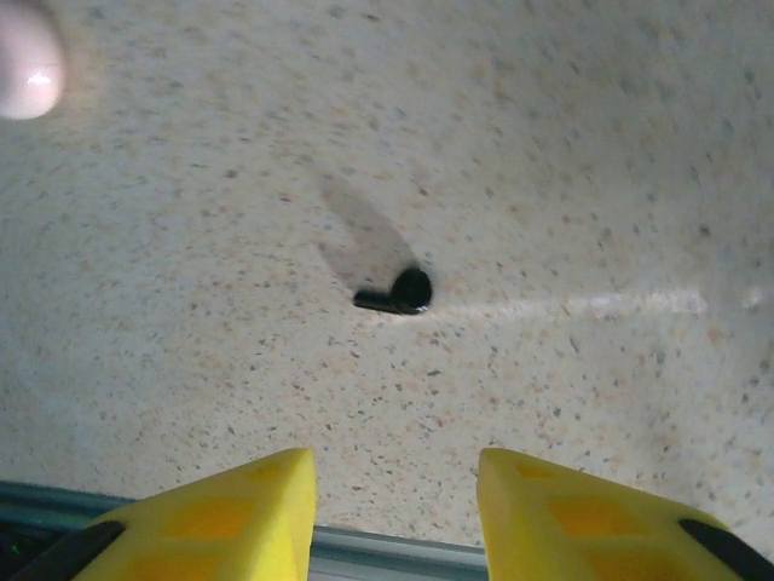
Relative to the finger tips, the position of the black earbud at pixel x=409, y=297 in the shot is higher.
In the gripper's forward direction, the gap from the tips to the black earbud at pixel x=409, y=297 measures 0.081 m.
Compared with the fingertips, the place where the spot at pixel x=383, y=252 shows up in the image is higher.
